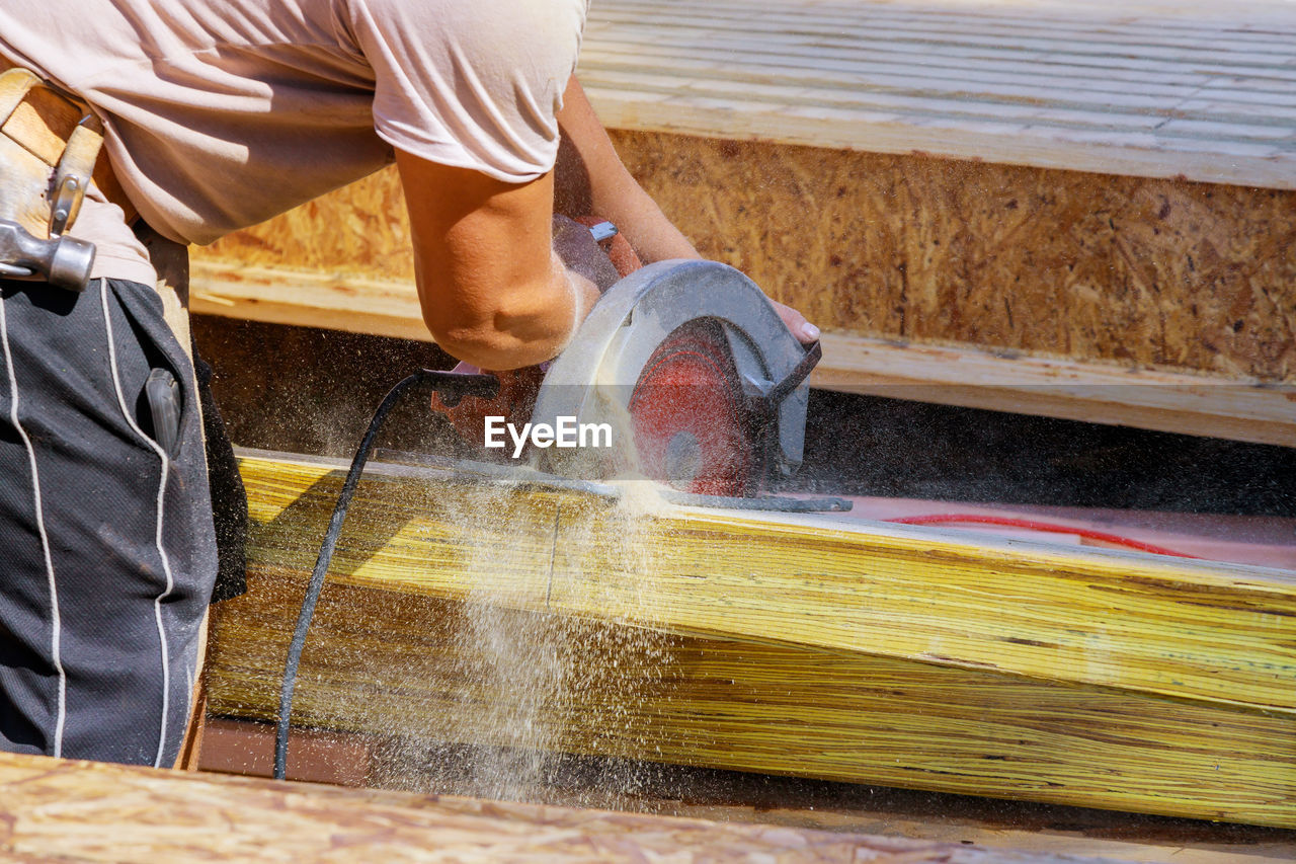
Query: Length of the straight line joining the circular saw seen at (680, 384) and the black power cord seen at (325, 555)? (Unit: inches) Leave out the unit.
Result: 13.3
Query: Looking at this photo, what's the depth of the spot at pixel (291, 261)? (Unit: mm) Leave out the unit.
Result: 1666
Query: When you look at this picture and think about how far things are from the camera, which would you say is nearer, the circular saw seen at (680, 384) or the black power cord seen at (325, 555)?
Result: black power cord
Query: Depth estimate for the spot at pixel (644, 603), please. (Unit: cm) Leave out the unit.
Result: 93.4
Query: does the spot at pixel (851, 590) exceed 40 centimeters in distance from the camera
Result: Yep
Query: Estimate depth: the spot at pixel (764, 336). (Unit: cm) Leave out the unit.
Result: 118.3
